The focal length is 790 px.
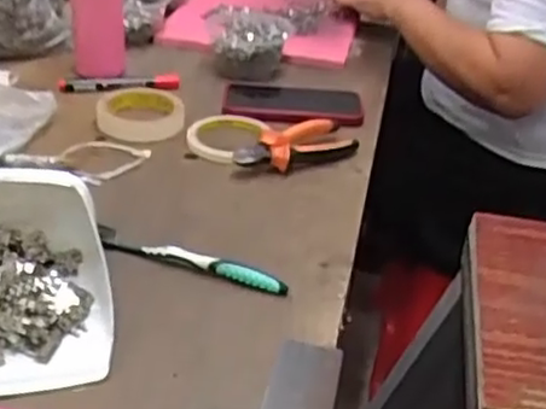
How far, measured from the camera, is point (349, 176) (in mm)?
835

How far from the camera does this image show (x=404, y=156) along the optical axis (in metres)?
1.221

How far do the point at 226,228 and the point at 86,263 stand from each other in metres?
0.140

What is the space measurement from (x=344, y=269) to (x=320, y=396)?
0.159 metres

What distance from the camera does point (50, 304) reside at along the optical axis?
0.588 m

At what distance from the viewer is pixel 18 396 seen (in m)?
0.531

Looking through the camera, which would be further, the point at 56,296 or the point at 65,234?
the point at 65,234

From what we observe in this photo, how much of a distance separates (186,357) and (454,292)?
0.402 metres

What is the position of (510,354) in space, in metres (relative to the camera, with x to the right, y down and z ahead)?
(0.201, 0.127, 0.669)

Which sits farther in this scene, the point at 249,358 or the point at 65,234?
the point at 65,234

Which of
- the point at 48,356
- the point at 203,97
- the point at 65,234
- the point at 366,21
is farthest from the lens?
the point at 366,21

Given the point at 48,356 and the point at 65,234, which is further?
the point at 65,234

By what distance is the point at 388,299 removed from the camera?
5.871 feet

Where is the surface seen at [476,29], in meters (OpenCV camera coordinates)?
(0.287, -0.246, 1.133)

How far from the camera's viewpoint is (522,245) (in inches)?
32.12

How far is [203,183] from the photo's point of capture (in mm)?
802

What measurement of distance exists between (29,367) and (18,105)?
384 millimetres

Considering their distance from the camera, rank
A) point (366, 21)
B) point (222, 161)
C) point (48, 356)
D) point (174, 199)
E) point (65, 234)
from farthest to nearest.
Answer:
point (366, 21), point (222, 161), point (174, 199), point (65, 234), point (48, 356)

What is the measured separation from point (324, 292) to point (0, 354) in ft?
0.857

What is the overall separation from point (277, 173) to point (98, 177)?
181mm

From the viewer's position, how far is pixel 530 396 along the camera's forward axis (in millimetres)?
625

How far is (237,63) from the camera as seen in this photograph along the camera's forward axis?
101.4 centimetres

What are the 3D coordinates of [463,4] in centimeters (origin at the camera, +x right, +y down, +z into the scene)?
(27.8, -29.2, 117.7)
